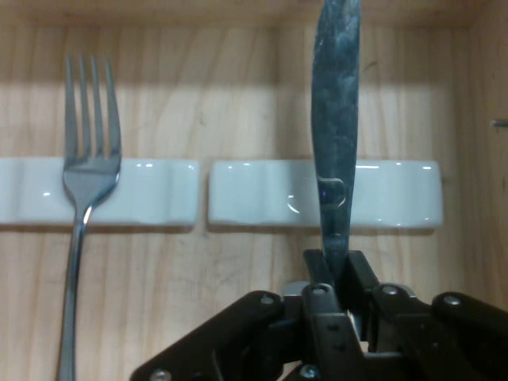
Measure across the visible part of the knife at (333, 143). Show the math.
True span: about 1.6 cm
Endpoints: (313, 143), (356, 145)
Span in the image = sqrt((356 - 313)^2 + (145 - 143)^2) = 43 px
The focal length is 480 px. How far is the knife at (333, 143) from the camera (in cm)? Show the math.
Depth = focal length * true span / span in the image = 480 * 1.6 / 43 = 17.9 cm
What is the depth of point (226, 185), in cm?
24.4
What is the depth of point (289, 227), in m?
0.247
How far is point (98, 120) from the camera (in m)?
0.255
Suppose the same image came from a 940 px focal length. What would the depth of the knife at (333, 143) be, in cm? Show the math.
Depth = focal length * true span / span in the image = 940 * 1.6 / 43 = 35.0 cm
